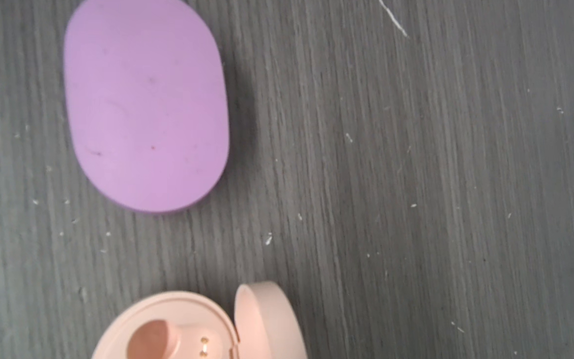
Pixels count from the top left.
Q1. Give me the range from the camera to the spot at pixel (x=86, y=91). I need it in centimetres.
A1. 8.9 centimetres

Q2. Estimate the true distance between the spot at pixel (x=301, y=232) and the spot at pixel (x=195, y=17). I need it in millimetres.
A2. 77 millimetres

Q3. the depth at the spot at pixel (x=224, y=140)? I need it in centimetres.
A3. 10.0 centimetres

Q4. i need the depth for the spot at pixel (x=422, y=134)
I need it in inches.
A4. 6.2 inches

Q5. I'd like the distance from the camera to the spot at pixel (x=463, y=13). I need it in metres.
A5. 0.176 metres

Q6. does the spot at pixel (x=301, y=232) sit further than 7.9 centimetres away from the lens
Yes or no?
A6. yes

